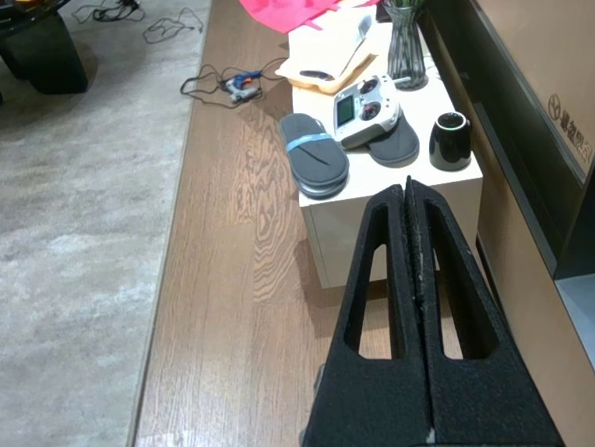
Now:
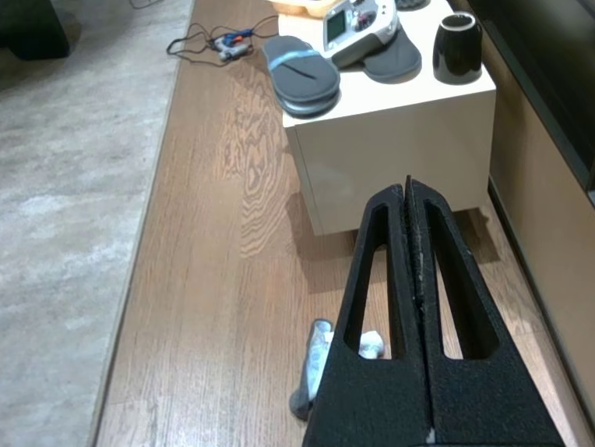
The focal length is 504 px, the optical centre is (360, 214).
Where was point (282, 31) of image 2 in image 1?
[296, 105]
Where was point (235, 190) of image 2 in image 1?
[248, 235]
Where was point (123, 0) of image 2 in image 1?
[137, 33]
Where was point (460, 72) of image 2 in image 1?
[453, 159]
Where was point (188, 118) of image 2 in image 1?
[202, 161]
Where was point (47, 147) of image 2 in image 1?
[71, 186]
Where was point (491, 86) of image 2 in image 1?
[478, 174]
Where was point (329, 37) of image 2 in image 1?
[338, 120]
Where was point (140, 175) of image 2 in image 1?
[160, 217]
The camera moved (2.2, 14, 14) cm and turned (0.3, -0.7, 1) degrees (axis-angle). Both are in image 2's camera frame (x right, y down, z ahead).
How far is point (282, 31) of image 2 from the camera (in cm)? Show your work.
Same point in image 1: (296, 105)
Lens distortion: small
With the camera's turn undone = (296, 105) rotated by (-0.3, 0.7, -1) degrees = (300, 109)
Parallax in y = 109 - 31 = 78 px
Pixels from centre = 109 - 214 = -105 px
Depth = (focal length * move down - pixels from centre * move ahead) / parallax = (504 * 14 - (-105) * 14) / 78 = (7056 - (-1470)) / 78 = 8526 / 78 = 109.3 cm
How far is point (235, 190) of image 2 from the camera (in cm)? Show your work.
Same point in image 1: (248, 235)
Lens distortion: small
With the camera's turn undone = (248, 235) rotated by (-0.3, 0.7, -1) degrees = (255, 239)
Parallax in y = 239 - 190 = 49 px
Pixels from centre = 239 - 214 = 25 px
Depth = (focal length * move down - pixels from centre * move ahead) / parallax = (504 * 14 - 25 * 14) / 49 = (7056 - 350) / 49 = 6706 / 49 = 136.9 cm
